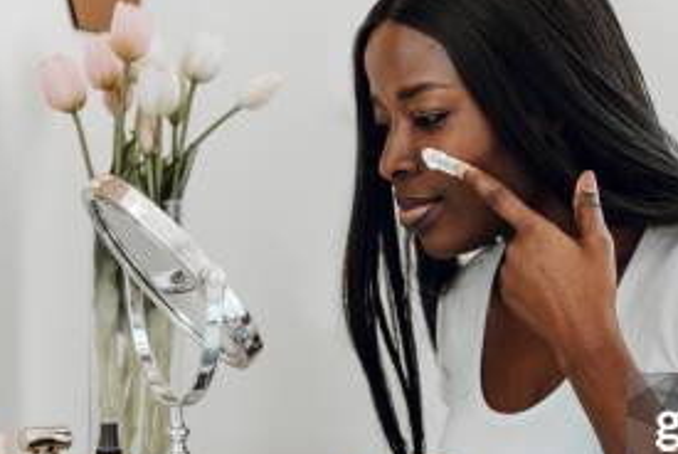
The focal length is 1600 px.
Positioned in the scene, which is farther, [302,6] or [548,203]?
[302,6]

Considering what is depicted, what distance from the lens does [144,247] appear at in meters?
1.31

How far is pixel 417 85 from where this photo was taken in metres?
1.40

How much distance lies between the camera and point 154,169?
1.64 metres

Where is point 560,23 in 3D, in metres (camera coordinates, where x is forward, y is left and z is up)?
(1.38, -0.19, 0.18)

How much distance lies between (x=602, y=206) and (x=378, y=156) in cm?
28

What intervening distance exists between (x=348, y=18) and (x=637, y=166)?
26.5 inches

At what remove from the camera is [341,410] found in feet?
6.55

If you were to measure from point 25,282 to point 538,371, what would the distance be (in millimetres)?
589

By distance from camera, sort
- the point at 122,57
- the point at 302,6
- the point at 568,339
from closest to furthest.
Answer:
the point at 568,339 → the point at 122,57 → the point at 302,6

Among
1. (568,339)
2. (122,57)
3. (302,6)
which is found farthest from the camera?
(302,6)

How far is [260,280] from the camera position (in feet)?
6.63

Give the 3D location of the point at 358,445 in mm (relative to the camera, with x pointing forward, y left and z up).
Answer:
(1991, -24, -271)

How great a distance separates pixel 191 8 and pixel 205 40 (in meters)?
0.36

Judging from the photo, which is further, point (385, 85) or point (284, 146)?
point (284, 146)

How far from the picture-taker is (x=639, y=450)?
3.92 ft

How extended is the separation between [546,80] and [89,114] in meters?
0.63

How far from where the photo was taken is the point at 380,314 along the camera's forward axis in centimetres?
164

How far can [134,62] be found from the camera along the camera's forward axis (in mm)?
1632

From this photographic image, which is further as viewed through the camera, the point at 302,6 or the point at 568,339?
the point at 302,6

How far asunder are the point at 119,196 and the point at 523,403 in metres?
0.41

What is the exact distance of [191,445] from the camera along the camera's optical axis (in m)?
2.01

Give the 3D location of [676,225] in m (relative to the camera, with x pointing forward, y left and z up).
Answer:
(1.37, -0.29, 0.00)
